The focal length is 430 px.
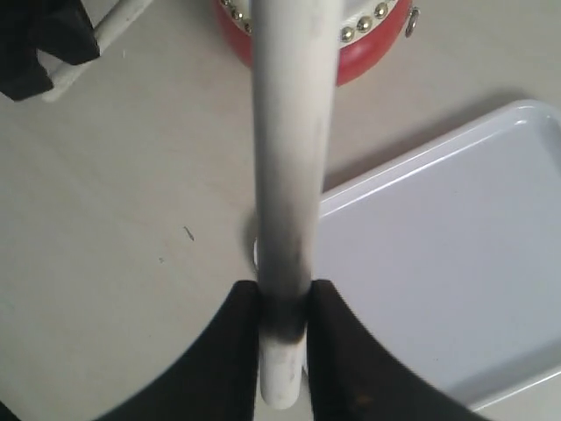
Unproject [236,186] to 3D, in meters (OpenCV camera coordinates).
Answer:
(-0.036, -0.006, 0.358)

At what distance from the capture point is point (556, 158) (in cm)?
33.2

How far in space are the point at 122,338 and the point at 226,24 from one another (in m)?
0.264

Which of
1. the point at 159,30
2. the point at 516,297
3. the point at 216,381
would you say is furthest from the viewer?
the point at 159,30

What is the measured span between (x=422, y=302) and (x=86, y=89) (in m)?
0.329

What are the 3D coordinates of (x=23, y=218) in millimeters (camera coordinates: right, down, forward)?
(-220, 22, 375)

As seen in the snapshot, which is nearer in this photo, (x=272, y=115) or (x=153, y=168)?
(x=272, y=115)

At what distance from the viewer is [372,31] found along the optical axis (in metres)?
0.260

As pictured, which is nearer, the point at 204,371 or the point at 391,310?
the point at 204,371

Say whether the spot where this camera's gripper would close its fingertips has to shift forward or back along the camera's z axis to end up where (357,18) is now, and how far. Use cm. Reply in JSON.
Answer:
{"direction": "forward", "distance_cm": 12.9}

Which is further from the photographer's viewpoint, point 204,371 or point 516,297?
point 516,297

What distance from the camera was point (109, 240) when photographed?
0.367 meters

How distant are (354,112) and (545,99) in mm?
146

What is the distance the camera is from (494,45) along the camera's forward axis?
344mm

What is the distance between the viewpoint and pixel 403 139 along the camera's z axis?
13.59 inches

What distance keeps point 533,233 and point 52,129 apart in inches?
15.75

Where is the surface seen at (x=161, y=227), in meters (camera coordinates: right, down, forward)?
(-0.099, 0.029, 0.363)

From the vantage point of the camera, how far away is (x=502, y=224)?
1.095ft

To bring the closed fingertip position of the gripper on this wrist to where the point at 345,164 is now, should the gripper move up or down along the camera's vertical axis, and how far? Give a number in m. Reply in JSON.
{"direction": "up", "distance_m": 0.057}

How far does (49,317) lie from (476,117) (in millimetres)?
387

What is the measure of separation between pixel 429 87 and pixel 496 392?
0.786 ft

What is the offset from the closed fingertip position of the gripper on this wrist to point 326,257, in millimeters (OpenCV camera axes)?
(36, 18, 226)

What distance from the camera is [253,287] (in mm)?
110

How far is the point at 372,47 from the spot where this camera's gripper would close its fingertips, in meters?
0.206

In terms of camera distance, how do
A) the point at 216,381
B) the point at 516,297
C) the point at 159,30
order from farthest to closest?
the point at 159,30 → the point at 516,297 → the point at 216,381

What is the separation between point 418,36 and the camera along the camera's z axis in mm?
349

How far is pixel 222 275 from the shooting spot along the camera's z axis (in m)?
0.356
